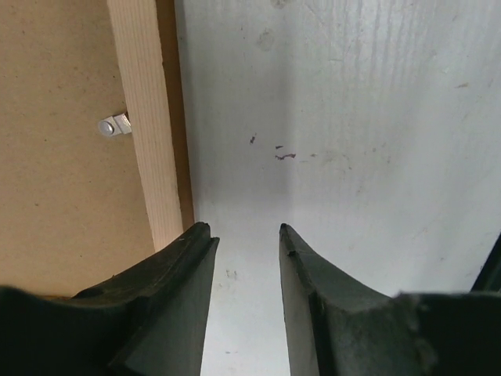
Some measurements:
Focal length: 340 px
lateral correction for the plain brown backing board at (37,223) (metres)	left: 0.111
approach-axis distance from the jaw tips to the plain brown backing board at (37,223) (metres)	0.017
